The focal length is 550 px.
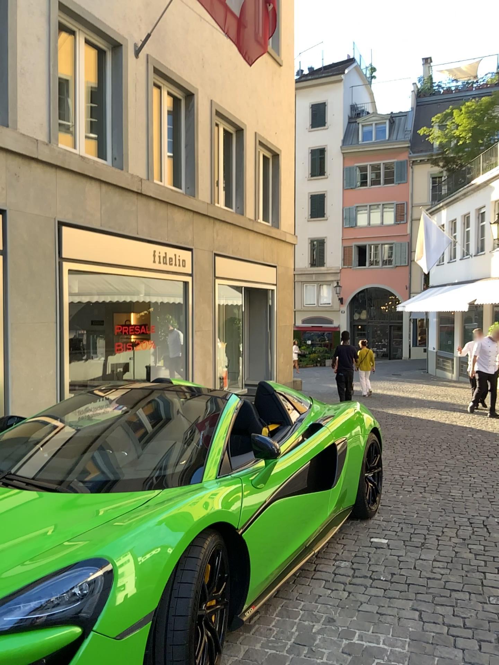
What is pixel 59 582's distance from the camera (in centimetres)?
179

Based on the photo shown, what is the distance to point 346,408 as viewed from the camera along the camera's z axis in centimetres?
427

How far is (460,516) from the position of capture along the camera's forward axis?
4441 mm

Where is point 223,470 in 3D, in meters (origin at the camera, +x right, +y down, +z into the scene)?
(-0.12, 0.70, 2.66)

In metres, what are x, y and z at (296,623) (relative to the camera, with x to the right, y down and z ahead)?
(0.24, 1.48, 2.74)

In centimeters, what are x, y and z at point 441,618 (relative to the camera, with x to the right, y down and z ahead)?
(97, 147, 278)

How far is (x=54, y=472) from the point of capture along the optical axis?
97.8 inches

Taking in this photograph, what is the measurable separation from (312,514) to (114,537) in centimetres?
162

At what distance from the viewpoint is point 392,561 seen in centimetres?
352

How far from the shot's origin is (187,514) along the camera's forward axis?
2145mm

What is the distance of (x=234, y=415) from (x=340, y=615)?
1143 mm

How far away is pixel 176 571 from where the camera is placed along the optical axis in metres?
2.05

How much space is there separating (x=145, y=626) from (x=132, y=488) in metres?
0.59

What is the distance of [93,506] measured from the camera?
2.17 meters

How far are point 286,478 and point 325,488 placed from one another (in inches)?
26.1

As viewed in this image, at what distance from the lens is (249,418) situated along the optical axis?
2.90m
